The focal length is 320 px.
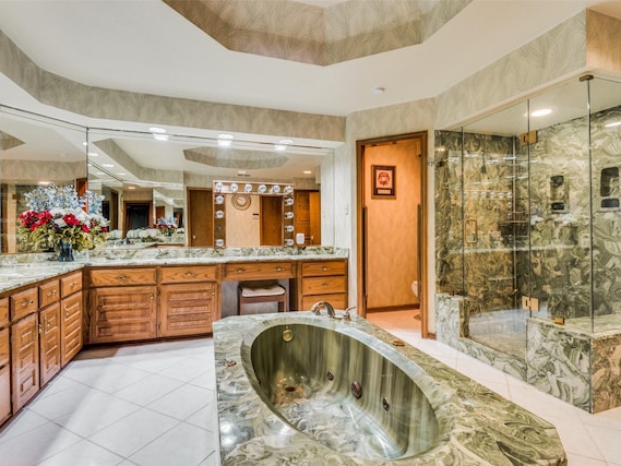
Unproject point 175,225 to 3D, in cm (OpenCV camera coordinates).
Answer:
(-151, -8, 351)

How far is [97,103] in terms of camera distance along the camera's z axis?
2878 millimetres

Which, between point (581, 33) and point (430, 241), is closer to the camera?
point (581, 33)

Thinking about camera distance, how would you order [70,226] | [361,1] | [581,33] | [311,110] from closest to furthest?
[581,33] < [361,1] < [70,226] < [311,110]

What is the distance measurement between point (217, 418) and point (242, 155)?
3139 mm

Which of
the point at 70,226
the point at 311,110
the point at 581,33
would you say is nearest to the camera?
the point at 581,33

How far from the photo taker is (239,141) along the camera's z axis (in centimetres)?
366

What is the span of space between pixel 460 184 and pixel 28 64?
390 cm

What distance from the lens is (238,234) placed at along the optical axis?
146 inches

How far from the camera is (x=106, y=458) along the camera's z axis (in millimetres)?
1552

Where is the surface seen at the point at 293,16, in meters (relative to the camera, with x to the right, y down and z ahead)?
(-0.13, -1.61, 2.36)

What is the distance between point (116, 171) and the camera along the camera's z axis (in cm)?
336

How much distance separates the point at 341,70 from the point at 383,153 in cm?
182

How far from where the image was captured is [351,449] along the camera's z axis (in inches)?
59.7

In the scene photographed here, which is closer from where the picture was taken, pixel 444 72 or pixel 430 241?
pixel 444 72

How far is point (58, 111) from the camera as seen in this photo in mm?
2772

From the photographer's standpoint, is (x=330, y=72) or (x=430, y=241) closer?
(x=330, y=72)

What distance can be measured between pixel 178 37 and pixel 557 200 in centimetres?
347

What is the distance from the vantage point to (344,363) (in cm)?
193

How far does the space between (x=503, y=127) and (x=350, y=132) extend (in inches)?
59.2

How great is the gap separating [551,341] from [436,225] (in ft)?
4.59

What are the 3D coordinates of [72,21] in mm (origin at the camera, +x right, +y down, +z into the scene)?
(-1463, -1302, 1937)

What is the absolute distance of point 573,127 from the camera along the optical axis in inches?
99.1
